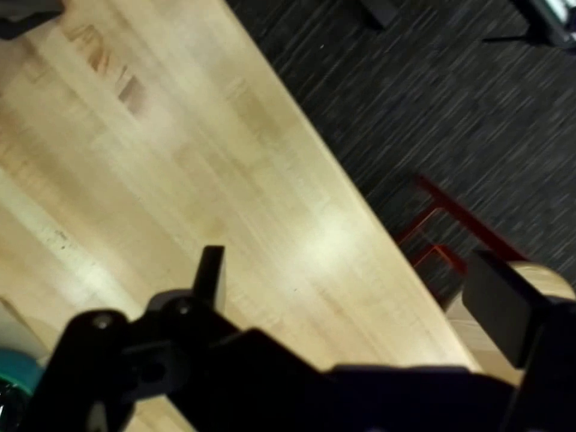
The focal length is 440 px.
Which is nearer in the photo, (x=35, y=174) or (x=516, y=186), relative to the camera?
(x=35, y=174)

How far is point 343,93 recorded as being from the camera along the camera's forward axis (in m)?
1.402

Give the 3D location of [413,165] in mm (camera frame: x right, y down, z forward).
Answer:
(424, -172, 1513)

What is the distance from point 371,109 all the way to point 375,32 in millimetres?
231

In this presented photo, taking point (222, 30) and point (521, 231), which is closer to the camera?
point (222, 30)

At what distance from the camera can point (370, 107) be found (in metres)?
1.430

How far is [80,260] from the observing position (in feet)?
1.475

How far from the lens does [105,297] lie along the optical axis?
0.466 m

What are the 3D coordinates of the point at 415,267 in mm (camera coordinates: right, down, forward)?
(451, 183, 1586)

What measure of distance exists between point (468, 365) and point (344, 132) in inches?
39.17

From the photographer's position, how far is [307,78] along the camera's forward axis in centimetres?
137.4

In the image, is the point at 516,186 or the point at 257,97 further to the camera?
the point at 516,186

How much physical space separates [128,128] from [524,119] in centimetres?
147.4

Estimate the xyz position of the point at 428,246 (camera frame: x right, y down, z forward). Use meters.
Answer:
(0.491, 0.106, 1.566)

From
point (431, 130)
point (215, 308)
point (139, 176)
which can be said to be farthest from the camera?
point (431, 130)

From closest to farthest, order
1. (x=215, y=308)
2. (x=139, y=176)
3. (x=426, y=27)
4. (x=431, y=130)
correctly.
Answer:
(x=215, y=308) → (x=139, y=176) → (x=426, y=27) → (x=431, y=130)

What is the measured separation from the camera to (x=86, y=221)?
43.8 cm

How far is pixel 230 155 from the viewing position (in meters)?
0.438

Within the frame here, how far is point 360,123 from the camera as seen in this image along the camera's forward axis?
1.441 metres

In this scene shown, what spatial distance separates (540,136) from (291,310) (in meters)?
1.405

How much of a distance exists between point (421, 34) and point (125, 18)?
1.200 m

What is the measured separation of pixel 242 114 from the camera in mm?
427

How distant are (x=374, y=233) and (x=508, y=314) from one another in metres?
0.352
